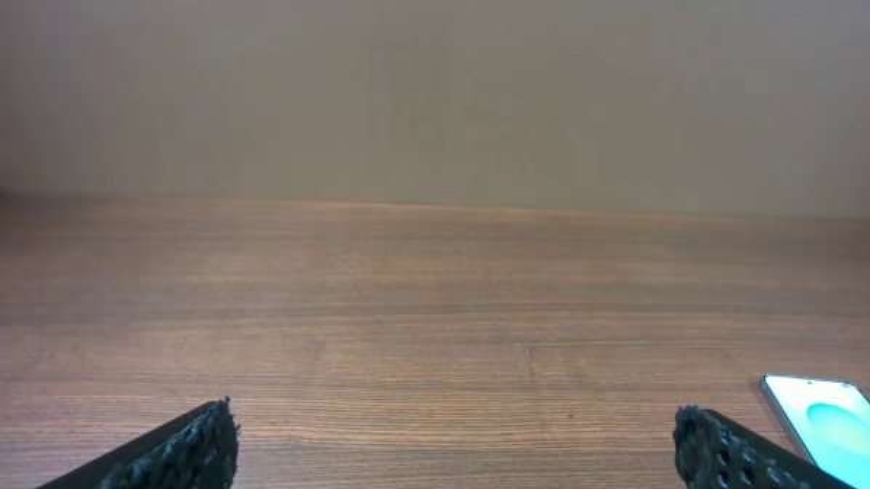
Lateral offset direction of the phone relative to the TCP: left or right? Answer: right
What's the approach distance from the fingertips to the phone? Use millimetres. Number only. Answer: 162
